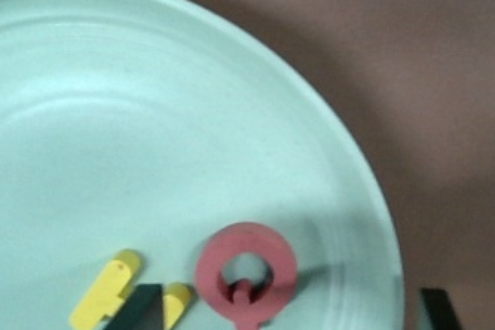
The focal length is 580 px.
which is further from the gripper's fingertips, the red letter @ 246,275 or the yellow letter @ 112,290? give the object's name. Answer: The yellow letter
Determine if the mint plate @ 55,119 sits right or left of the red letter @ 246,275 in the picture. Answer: Left
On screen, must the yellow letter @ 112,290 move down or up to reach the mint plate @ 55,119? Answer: Up
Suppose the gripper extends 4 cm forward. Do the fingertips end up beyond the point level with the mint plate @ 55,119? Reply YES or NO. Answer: YES
